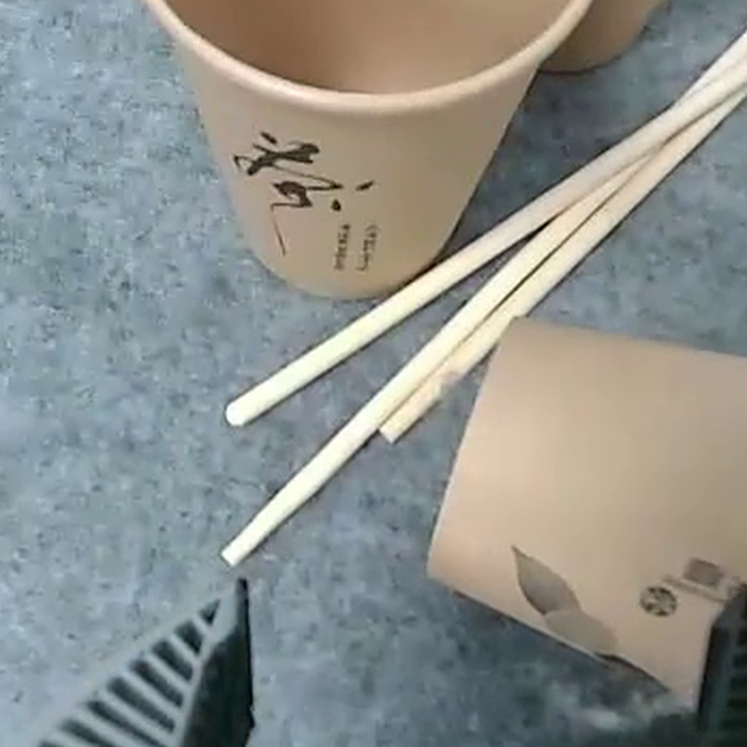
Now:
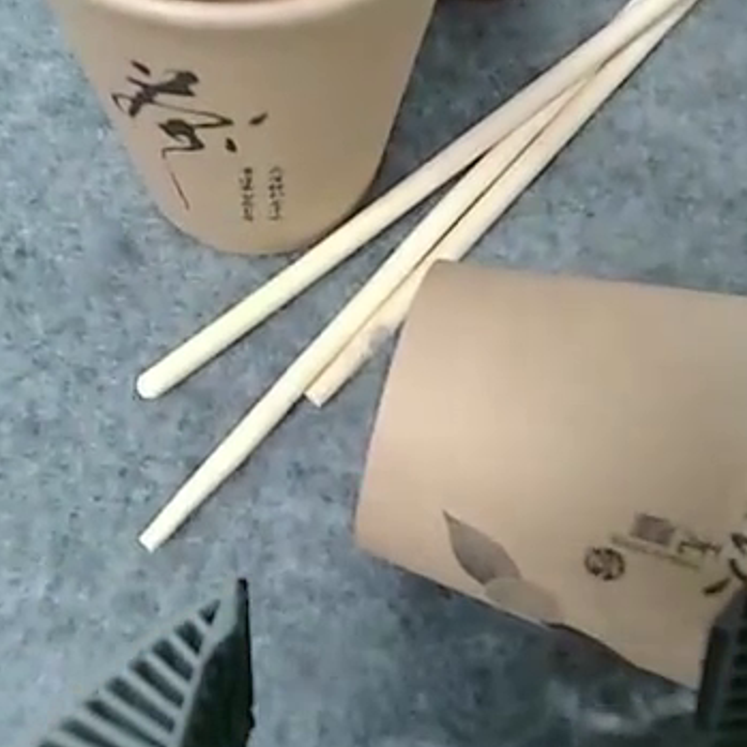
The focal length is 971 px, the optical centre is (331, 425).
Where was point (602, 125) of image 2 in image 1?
[664, 196]
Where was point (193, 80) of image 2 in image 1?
[314, 151]
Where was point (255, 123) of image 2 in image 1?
[362, 188]
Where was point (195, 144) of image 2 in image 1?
[304, 202]
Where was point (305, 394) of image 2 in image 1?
[379, 430]
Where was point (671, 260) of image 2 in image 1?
[723, 325]
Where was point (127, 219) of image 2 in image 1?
[223, 259]
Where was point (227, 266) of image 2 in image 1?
[313, 308]
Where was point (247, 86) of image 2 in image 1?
[360, 159]
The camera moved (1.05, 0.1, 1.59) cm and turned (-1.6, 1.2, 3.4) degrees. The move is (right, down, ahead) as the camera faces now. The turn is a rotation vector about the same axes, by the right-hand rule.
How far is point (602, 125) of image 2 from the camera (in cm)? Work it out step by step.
In image 1: (664, 196)
Lens distortion: small
With the camera's turn undone = (664, 196) rotated by (1.6, -1.2, -3.4) degrees = (629, 150)
Disparity in x = 629 - 602 = 27 px
Pixels from centre = 629 - 331 = 298 px
Depth = (focal length * move right - pixels from centre * move ahead) / disparity = (971 * 1.05 - 298 * 1.59) / 27 = (1019.55 - 473.82) / 27 = 545.73 / 27 = 20.2 cm
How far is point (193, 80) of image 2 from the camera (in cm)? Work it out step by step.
In image 1: (314, 151)
Lens distortion: small
With the camera's turn undone = (314, 151) rotated by (1.6, -1.2, -3.4) degrees = (276, 123)
Disparity in x = 276 - 193 = 83 px
Pixels from centre = 276 - 331 = -55 px
Depth = (focal length * move right - pixels from centre * move ahead) / disparity = (971 * 1.05 - (-55) * 1.59) / 83 = (1019.55 - (-87.45)) / 83 = 1107 / 83 = 13.3 cm
